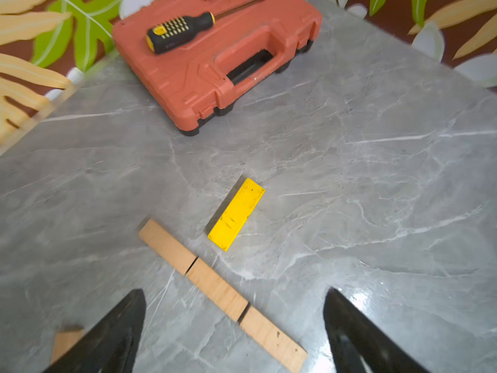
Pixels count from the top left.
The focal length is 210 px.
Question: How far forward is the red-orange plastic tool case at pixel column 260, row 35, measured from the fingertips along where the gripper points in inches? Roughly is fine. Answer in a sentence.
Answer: The red-orange plastic tool case at pixel column 260, row 35 is 12 inches ahead.

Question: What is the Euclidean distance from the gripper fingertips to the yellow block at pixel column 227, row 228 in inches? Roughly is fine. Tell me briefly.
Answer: approx 7 inches

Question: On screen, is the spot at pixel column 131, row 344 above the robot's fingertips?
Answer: No.

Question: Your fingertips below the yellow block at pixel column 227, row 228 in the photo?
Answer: Yes.

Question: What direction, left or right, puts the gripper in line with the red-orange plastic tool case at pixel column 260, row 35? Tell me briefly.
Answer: Confirmed: right.

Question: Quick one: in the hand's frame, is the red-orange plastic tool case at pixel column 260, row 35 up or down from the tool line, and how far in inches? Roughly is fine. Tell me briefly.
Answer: 5 inches up in the wrist view.

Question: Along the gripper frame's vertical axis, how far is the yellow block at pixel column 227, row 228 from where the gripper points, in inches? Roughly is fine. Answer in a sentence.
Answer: The up/down offset of the yellow block at pixel column 227, row 228 from the tool axis, in the end effector's frame, is 3 inches down.

